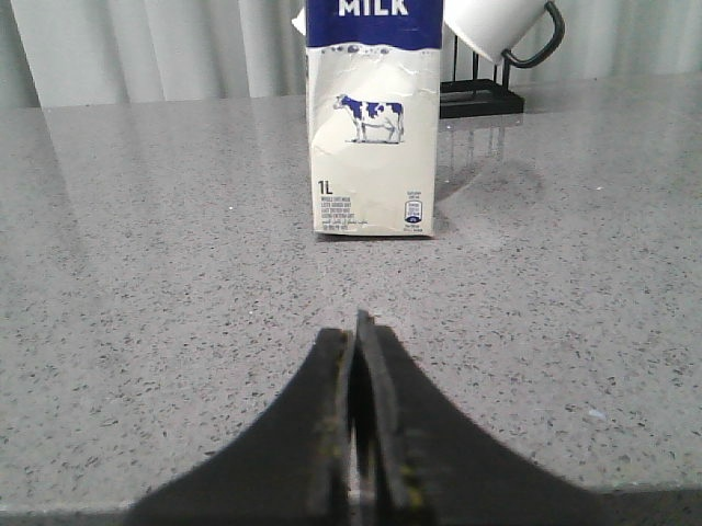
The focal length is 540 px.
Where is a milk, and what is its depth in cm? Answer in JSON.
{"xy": [374, 49], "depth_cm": 28.5}
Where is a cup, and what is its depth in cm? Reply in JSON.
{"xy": [490, 26], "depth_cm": 52.6}
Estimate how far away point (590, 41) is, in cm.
73.9
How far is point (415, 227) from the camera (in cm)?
32.8
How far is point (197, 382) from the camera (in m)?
0.23
